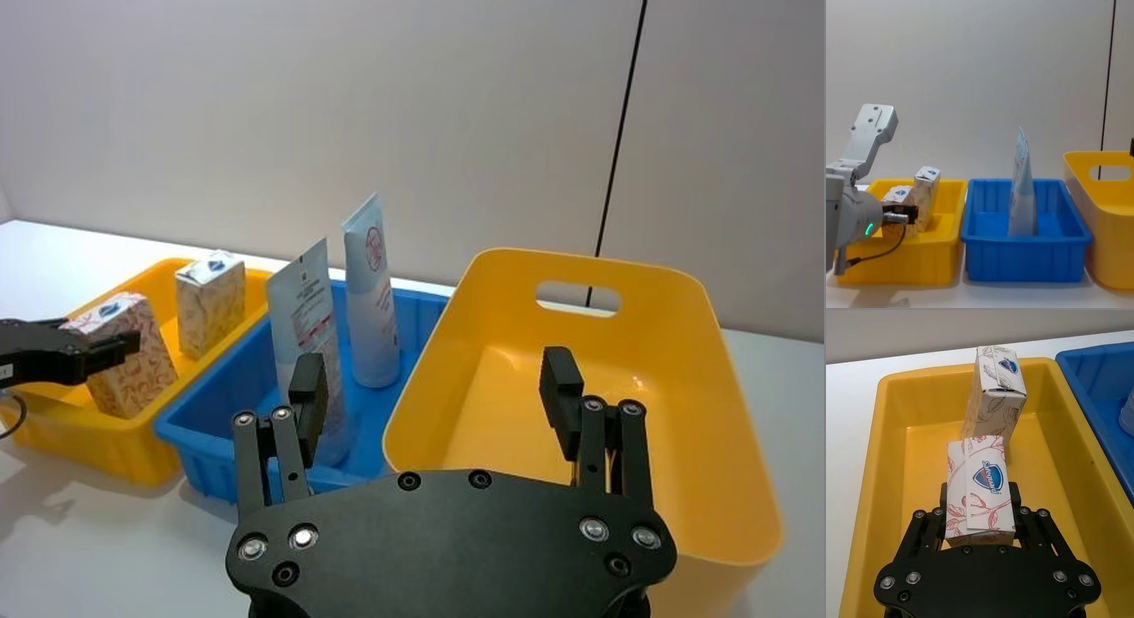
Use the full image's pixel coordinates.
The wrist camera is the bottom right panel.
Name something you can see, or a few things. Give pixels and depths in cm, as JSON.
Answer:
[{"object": "carton", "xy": [977, 487], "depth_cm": 14.4}]

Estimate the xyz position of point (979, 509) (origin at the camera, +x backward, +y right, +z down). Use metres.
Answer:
(-0.138, 0.000, 0.025)

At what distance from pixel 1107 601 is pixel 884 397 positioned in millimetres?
251

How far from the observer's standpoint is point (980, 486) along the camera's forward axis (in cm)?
14.5

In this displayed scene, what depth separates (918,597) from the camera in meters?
0.092

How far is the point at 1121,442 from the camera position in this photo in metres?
0.286

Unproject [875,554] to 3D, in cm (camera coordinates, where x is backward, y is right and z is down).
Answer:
(-16.7, -7.1, 6.1)

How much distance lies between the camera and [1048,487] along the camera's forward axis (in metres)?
0.253

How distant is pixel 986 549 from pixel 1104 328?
0.459 m

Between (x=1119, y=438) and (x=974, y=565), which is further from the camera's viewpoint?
(x=1119, y=438)

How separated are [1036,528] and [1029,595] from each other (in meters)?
0.049

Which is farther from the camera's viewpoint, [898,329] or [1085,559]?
[898,329]

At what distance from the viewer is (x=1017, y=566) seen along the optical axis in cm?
10.5

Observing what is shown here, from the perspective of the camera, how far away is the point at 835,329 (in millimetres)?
328

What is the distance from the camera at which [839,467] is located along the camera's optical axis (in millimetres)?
276

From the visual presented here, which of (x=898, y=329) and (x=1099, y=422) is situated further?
(x=898, y=329)

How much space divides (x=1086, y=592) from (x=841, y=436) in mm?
303

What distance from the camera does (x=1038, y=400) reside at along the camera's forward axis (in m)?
0.296
